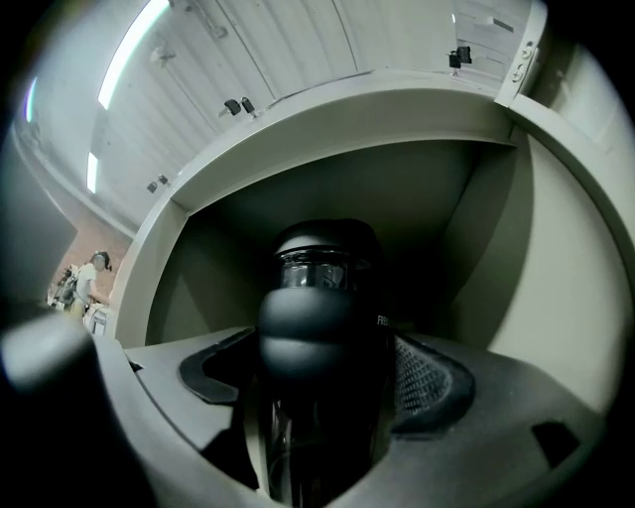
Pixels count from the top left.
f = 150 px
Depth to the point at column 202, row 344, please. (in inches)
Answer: The point at column 202, row 344 sits about 2.6 inches away.
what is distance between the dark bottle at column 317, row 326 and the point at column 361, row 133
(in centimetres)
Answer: 10.8 centimetres or so.
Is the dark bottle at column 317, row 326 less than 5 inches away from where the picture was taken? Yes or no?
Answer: Yes
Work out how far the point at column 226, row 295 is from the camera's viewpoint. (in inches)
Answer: It's 6.0 inches away.
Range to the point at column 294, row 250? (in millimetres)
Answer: Close to 101 millimetres.
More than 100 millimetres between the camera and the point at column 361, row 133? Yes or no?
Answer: No
